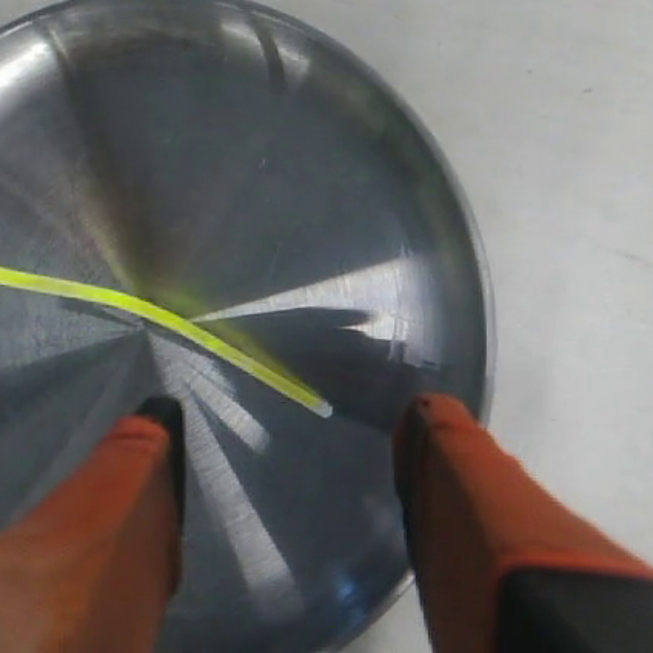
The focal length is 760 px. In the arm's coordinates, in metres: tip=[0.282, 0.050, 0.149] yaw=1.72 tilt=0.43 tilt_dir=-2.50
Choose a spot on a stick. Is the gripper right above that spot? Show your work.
Stick: pixel (119, 298)
Spot straight below the gripper: (381, 350)
Offset right in the image ≈ -0.100 m
Offset up in the image ≈ 0.016 m
Image right, in the arm's axes = (cos(yaw), sin(yaw)) = (cos(1.72), sin(1.72)) = (-0.149, 0.989)
Image up, in the arm's axes = (-sin(yaw), cos(yaw)) = (-0.989, -0.149)
Move = offset right × image right + offset up × image up = -0.100 × (-0.149, 0.989) + 0.016 × (-0.989, -0.149) = (-0.001, -0.101) m
New position = tip + move = (0.282, 0.050) + (-0.001, -0.101) = (0.281, -0.051) m
Length of the move = √((-0.001)² + (-0.101)²) = 0.101 m
Lined up (within 0.02 m)? 0.101 ≥ 0.02, so no
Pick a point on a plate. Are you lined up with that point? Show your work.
Plate: pixel (427, 191)
Spot straight below the gripper: (381, 350)
Offset right in the image ≈ 0.016 m
Offset up in the image ≈ 0.056 m
Image right, in the arm's axes = (cos(yaw), sin(yaw)) = (cos(1.72), sin(1.72)) = (-0.149, 0.989)
Image up, in the arm's axes = (-sin(yaw), cos(yaw)) = (-0.989, -0.149)
Move = offset right × image right + offset up × image up = 0.016 × (-0.149, 0.989) + 0.056 × (-0.989, -0.149) = (-0.058, 0.007) m
New position = tip + move = (0.282, 0.050) + (-0.058, 0.007) = (0.224, 0.057) m
Length of the move = √((-0.058)² + 0.007²) = 0.058 m
Lined up (within 0.02 m)? 0.058 ≥ 0.02, so no
